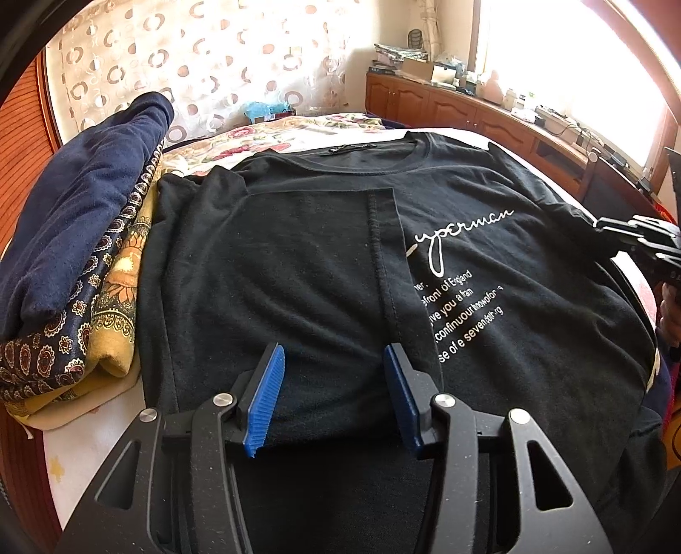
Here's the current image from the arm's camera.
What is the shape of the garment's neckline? The neckline is rounded.
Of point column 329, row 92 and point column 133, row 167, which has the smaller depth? point column 133, row 167
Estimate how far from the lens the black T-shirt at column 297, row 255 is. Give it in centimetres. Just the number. 16.6
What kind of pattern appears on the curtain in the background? The pale curtain is decorated with a repeating pattern of brownish rings and spots.
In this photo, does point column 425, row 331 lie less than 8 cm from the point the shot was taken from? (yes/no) No
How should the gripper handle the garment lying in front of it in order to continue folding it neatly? It should pinch the fabric gently at an edge and move it slowly, so that the cloth does not bunch up or wrinkle.
